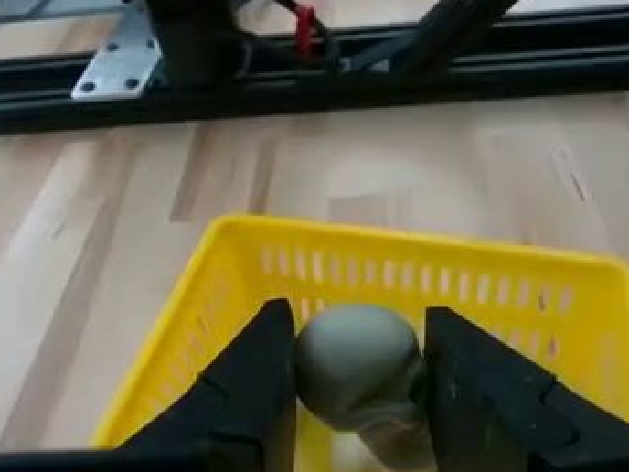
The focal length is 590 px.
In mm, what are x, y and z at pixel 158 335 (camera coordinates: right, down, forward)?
(-51, 33, 193)

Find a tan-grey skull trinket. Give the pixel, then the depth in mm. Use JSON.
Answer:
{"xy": [355, 364], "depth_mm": 94}

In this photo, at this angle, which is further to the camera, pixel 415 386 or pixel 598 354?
pixel 598 354

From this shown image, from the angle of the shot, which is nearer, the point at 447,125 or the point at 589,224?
the point at 589,224

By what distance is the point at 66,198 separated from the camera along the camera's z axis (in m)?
0.34

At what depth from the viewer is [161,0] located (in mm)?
339

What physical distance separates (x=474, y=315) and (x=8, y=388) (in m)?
0.20

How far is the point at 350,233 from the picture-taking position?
220 mm

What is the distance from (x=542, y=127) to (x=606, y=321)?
7.01 inches

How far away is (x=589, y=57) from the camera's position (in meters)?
0.36

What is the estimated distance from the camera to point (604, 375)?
0.621 ft

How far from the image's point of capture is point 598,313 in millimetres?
199

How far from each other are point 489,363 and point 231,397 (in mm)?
35

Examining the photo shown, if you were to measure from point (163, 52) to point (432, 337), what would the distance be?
322 millimetres

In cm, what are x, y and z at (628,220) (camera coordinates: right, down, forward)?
(15.1, -0.7, 28.5)

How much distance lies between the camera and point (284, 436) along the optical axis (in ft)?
0.24

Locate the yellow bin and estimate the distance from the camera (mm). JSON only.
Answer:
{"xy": [196, 319], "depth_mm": 212}

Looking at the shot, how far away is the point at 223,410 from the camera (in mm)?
67

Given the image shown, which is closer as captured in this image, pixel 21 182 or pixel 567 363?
pixel 567 363
